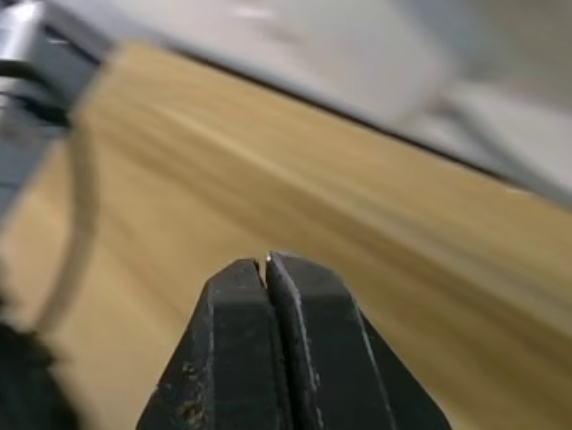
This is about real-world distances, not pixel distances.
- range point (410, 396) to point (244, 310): 2.0 centimetres
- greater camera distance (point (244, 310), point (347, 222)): Point (347, 222)
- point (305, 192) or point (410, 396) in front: Point (410, 396)
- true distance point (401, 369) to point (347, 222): 36.3 centimetres
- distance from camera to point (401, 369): 7.2 centimetres
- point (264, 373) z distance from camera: 6.8 centimetres
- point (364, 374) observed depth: 6.9 centimetres
